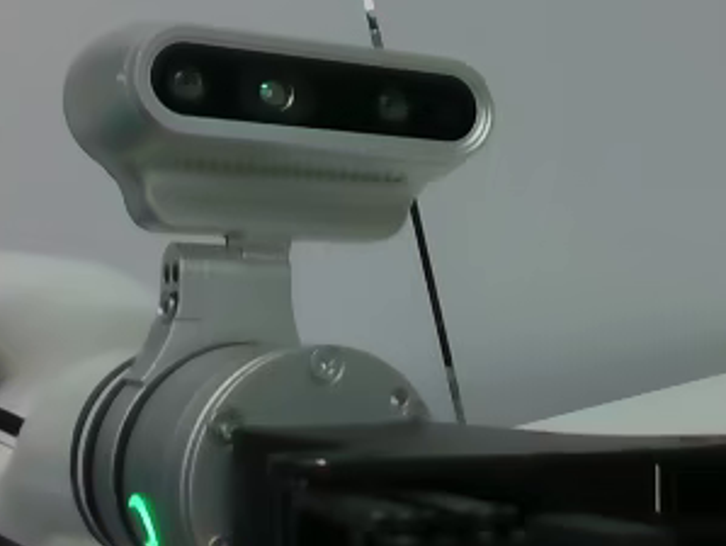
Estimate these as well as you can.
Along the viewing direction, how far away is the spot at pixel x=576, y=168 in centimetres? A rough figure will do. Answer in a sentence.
Along the camera's viewing axis, the spot at pixel x=576, y=168 is 76 centimeters out.
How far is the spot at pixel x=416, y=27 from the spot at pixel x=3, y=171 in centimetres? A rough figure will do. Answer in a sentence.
distance from the spot at pixel x=416, y=27 to the spot at pixel x=3, y=171 is roughly 21 centimeters
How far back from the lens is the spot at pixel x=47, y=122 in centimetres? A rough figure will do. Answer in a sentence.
From the lens, the spot at pixel x=47, y=122 is about 74 centimeters away.
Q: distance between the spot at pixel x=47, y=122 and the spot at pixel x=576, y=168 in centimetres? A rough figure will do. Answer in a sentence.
distance from the spot at pixel x=47, y=122 to the spot at pixel x=576, y=168 is roughly 26 centimeters
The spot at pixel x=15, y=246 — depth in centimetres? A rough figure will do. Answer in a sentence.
The range from the camera to the spot at pixel x=15, y=246 is 75 centimeters.
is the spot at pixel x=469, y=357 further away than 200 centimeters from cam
No.
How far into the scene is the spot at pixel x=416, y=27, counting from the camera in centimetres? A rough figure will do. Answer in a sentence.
Looking through the camera, the spot at pixel x=416, y=27 is about 74 centimeters away.
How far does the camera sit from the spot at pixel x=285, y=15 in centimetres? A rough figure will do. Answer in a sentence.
From the viewpoint of this photo, the spot at pixel x=285, y=15 is 73 centimeters away.
